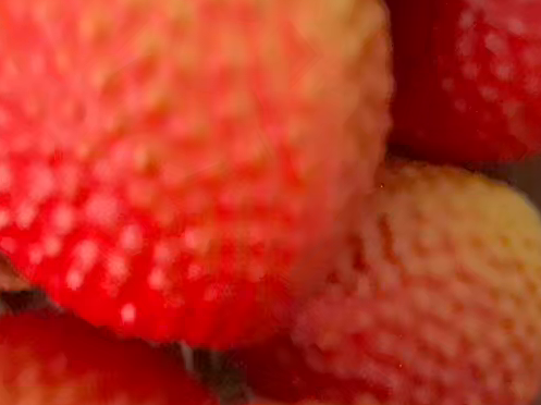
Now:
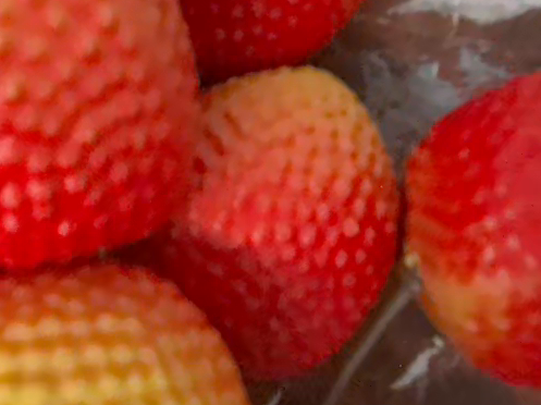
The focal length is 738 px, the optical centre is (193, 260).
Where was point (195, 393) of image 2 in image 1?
moved
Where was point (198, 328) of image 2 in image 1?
moved
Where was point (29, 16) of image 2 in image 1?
moved
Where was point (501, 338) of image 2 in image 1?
moved
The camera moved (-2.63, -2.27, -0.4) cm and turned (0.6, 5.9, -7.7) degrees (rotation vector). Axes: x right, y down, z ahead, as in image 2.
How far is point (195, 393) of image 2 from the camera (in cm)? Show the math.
Same point in image 1: it moved, so can't triangulate
Estimated depth ≈ 7.2 cm
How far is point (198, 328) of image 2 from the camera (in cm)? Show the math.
Same point in image 1: it moved, so can't triangulate
Estimated depth ≈ 7.7 cm
